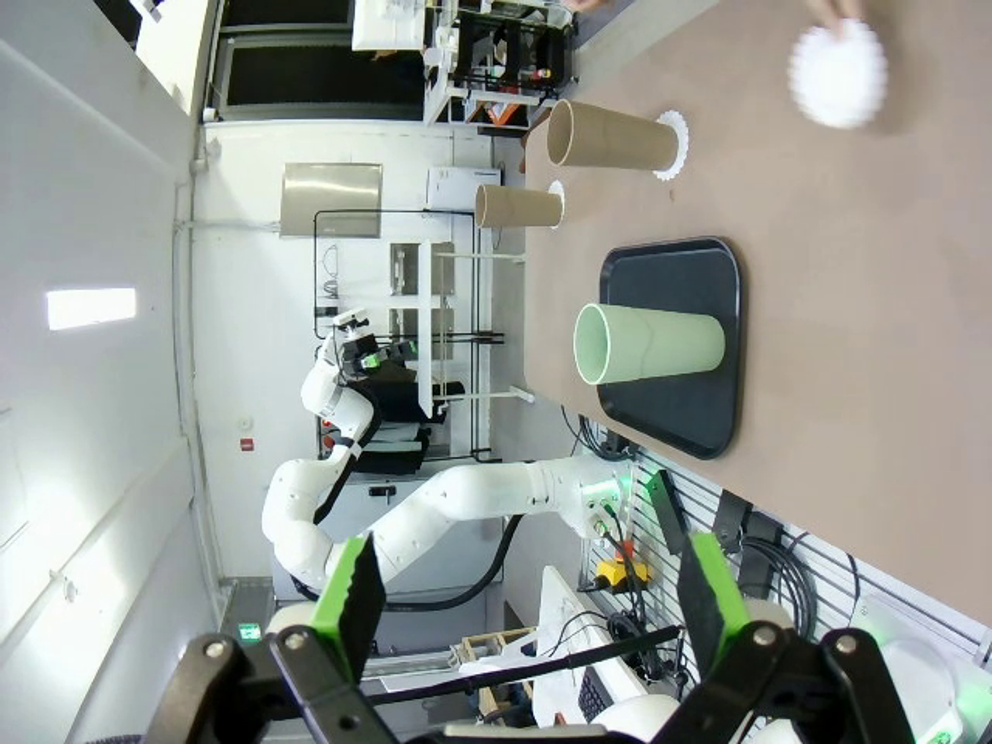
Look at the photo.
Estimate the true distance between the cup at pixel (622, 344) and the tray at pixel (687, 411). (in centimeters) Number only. 19.0
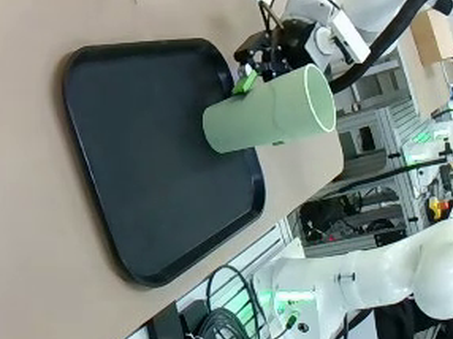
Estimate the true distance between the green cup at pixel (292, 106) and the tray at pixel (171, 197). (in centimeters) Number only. 18.1
